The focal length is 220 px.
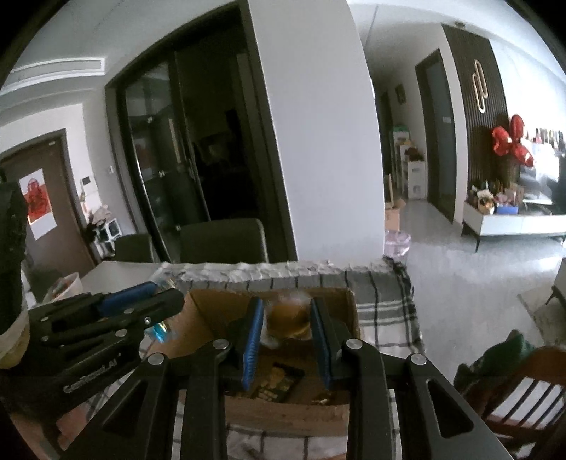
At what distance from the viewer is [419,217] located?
7.618ft

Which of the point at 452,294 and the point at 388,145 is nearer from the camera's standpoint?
the point at 452,294

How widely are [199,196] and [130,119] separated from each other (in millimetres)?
1064

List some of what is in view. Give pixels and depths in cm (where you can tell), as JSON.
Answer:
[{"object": "candy", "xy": [159, 333]}, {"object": "white bowl", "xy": [67, 283]}, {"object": "wooden chair", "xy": [524, 389]}, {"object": "round brown wrapped snack", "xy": [287, 317], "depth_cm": 11.4}]

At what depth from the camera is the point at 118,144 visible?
56.23 inches

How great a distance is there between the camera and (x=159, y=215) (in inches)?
70.35

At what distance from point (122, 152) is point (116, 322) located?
7.237 ft

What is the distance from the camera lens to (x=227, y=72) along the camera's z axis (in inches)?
45.67

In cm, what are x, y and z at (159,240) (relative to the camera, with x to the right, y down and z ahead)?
(-122.7, -3.7, 186.2)

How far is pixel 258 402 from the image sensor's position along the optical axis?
0.139 metres

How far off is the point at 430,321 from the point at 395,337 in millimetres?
1069

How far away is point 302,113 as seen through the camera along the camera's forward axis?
1.058 m

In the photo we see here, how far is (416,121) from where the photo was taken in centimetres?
256.5

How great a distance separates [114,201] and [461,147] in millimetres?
3588

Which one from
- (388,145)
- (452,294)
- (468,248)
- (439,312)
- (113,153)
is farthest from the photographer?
(388,145)

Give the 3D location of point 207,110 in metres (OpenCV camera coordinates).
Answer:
(-0.577, -0.969, 1.298)

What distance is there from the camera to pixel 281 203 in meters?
1.351

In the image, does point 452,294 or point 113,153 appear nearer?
point 452,294
